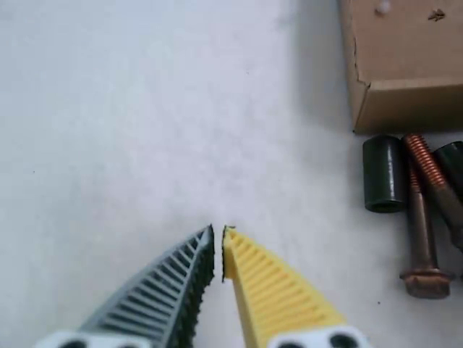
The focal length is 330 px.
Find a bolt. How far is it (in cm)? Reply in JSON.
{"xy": [427, 217], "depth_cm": 16.3}
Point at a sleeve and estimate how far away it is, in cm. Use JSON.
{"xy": [383, 175], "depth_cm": 17.3}
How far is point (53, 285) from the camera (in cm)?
18.1
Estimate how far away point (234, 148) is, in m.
0.21
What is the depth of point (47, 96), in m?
0.24
